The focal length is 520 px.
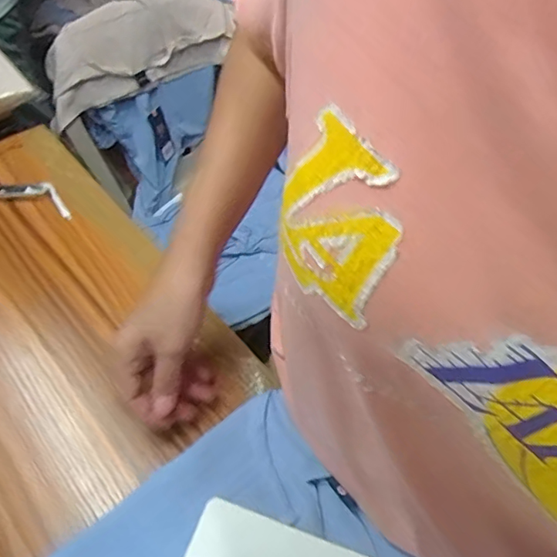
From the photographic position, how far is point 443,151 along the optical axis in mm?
149

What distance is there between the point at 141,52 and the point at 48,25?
829mm

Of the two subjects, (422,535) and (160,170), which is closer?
(422,535)

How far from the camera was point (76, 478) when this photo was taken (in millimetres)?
408

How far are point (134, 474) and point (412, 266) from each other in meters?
0.326

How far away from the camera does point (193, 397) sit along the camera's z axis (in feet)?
1.386

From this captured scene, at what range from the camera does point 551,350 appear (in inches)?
5.62

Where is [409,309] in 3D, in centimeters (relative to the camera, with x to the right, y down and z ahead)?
(4.3, 1.0, 16.9)

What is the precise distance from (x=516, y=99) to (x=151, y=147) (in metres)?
1.067

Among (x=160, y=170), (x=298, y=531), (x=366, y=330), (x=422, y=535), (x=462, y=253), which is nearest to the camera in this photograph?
(x=462, y=253)

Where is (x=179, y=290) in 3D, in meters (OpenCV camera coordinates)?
(-0.070, 0.008, 0.374)

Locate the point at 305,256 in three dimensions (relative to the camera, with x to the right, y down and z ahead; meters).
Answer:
(0.011, -0.008, 0.196)

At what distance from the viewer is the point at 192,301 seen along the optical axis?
14.79 inches

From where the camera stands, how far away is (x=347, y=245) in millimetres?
176

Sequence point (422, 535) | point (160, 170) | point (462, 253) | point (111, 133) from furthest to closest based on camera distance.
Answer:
1. point (160, 170)
2. point (111, 133)
3. point (422, 535)
4. point (462, 253)

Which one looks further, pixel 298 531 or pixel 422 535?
pixel 298 531

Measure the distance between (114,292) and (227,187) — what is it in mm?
227

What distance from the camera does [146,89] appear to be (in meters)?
1.040

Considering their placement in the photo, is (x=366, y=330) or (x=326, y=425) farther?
(x=326, y=425)

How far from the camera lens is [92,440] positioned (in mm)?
420

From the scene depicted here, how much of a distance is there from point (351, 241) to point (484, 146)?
0.176ft

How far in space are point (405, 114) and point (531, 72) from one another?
0.038 metres

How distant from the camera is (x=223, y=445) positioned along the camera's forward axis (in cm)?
38.3
